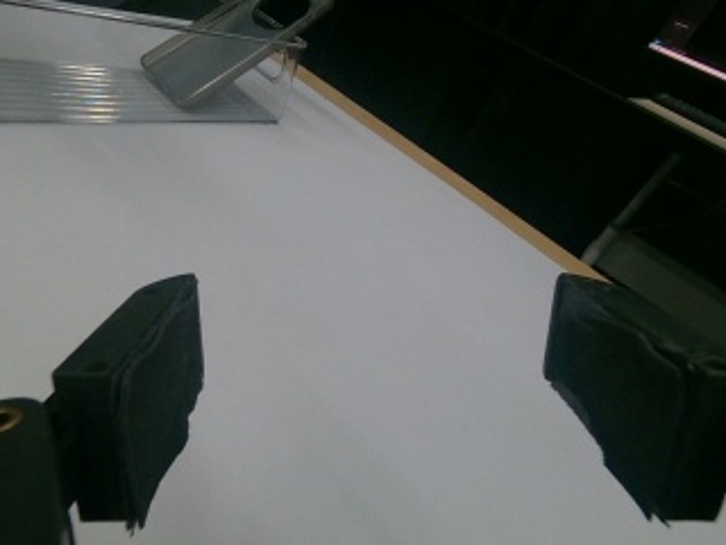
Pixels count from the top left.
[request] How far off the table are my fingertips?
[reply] 10.5 centimetres
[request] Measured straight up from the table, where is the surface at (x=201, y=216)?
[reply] 0.0 centimetres
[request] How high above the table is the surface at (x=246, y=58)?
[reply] 5.3 centimetres
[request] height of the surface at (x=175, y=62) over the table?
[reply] 3.5 centimetres
